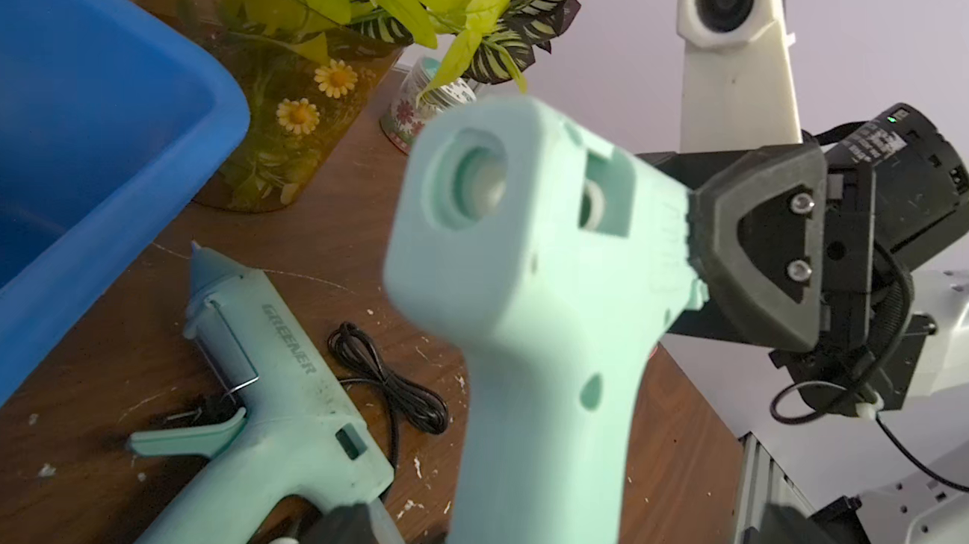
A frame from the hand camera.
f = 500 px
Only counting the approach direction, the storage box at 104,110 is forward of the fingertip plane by 0.185 m.
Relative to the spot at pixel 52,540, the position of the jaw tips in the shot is higher.
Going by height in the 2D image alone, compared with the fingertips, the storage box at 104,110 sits higher.
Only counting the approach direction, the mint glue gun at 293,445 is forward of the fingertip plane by 0.114 m.
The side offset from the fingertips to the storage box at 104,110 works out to 0.224 m to the left.
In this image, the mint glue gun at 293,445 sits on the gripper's left.
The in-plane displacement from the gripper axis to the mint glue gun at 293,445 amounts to 0.129 m to the left and 0.113 m down.
